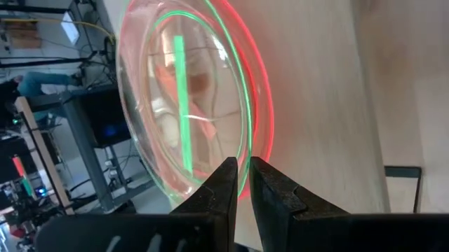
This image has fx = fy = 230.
**How far away from the fingertips is the pink plate at pixel (261,99)? Measure in metres. Format: JSON**
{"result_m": 0.037}

**What's the offset between my fingertips and the green plate at pixel (186,105), per axis of my own frame? Measure in metres. Format: JSON Use signs: + is right and up and forward.**
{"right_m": -0.038, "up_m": 0.017, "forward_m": 0.054}

